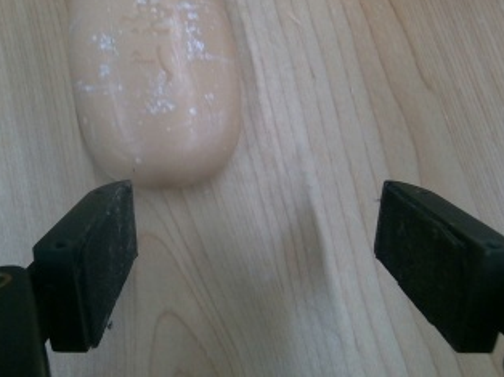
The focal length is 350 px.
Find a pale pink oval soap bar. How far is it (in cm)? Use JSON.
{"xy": [153, 48], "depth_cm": 11.3}
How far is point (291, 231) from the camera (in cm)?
13.4
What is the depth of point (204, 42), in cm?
11.7
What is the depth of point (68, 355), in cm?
12.2
